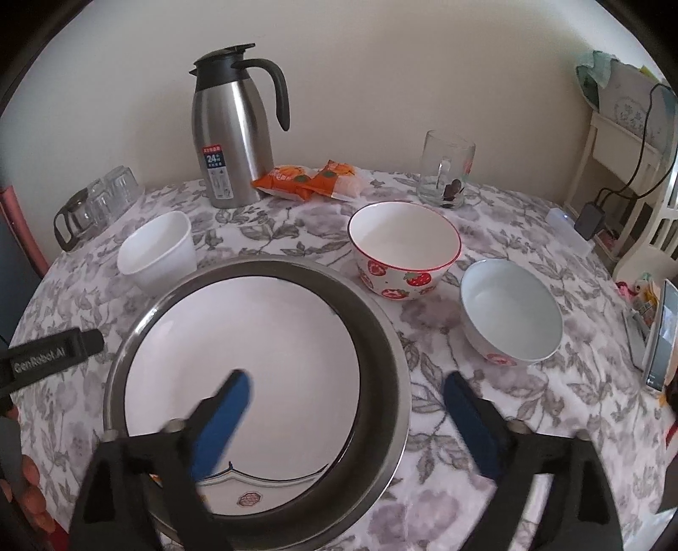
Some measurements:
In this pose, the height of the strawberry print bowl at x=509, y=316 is 51 mm.
